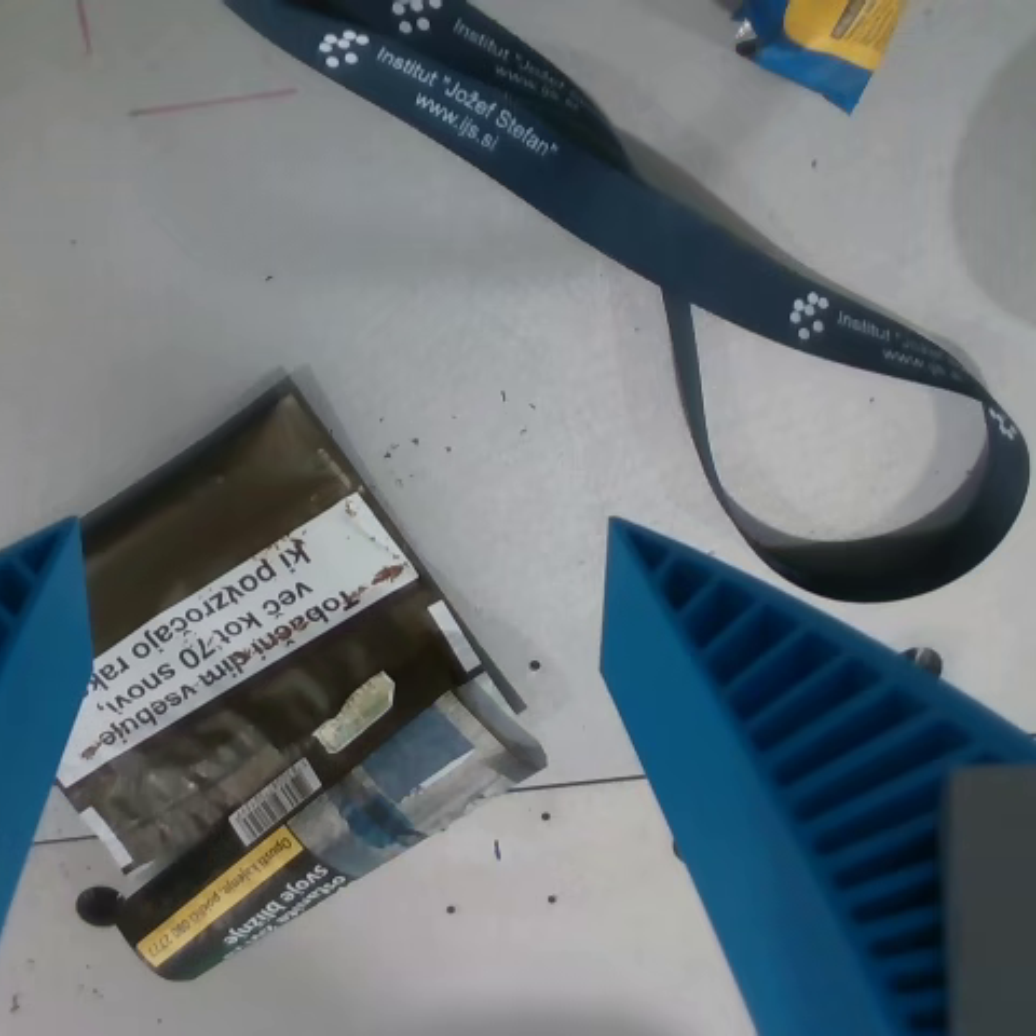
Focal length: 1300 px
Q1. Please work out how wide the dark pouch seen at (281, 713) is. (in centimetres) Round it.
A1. 14 centimetres.

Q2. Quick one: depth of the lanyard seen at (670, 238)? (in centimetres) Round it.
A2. 35 centimetres.

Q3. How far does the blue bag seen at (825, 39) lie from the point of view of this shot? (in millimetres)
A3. 319 millimetres.

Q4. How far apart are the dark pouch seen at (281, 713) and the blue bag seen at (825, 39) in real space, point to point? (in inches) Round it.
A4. 10 inches.

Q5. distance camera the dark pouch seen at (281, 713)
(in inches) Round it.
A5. 16 inches.

